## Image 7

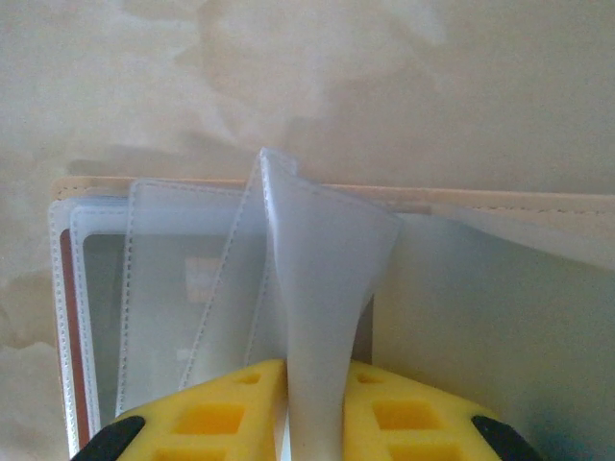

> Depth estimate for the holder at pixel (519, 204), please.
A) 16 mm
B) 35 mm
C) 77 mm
C) 77 mm
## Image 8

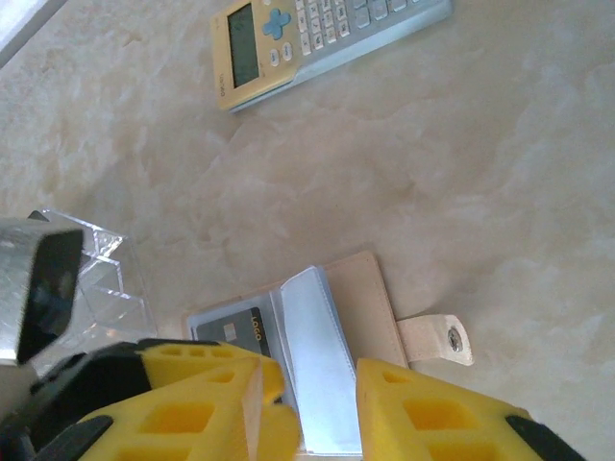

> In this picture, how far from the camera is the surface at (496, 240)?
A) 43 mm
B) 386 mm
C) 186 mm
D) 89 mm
C) 186 mm
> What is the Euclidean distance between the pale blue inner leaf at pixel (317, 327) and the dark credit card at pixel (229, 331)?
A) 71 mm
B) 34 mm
A) 71 mm
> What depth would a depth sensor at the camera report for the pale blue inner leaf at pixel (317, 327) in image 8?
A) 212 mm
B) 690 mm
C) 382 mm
A) 212 mm
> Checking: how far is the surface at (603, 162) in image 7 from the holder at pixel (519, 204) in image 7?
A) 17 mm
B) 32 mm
A) 17 mm
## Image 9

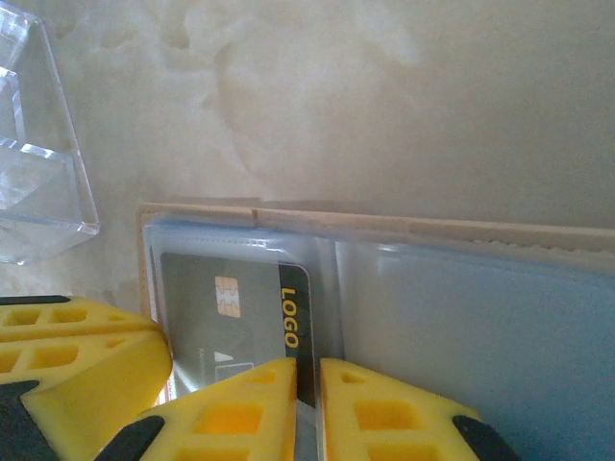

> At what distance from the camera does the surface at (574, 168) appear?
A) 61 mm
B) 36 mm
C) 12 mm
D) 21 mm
A) 61 mm
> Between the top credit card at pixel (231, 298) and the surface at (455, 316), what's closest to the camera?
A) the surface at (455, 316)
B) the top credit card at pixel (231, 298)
A) the surface at (455, 316)
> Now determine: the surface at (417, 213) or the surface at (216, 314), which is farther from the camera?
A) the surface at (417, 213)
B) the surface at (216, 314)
B) the surface at (216, 314)
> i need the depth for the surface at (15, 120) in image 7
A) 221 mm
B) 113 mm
B) 113 mm
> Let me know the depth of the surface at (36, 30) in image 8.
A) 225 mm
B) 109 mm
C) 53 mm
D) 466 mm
D) 466 mm
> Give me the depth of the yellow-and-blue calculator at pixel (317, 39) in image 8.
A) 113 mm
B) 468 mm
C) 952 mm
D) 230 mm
D) 230 mm
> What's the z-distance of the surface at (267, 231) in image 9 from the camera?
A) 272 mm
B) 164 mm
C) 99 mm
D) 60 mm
C) 99 mm
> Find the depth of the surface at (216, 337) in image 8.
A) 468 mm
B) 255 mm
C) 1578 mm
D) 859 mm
B) 255 mm
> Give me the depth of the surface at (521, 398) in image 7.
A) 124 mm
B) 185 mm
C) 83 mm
C) 83 mm
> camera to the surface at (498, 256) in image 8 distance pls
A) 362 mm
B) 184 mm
B) 184 mm
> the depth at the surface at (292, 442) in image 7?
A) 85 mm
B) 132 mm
A) 85 mm
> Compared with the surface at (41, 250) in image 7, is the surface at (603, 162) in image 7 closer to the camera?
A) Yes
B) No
A) Yes
